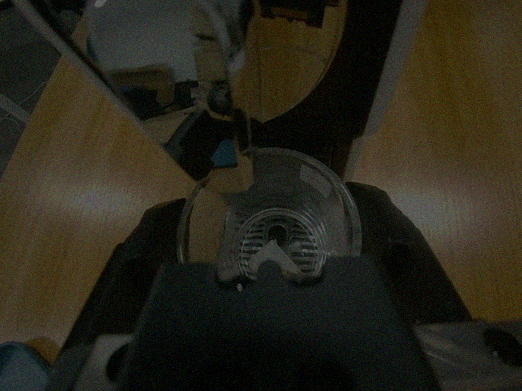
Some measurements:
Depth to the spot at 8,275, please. 24.7 cm
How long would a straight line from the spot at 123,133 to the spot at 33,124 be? 15.5 cm
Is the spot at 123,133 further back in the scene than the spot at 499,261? Yes
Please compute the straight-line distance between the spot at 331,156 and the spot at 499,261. 16.5 cm
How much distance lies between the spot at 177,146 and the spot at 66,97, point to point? 39.5 cm
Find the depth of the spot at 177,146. 6.0 cm
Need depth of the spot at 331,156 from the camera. 11.2 cm
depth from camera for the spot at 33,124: 32.2 cm
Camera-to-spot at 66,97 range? 32.8 cm
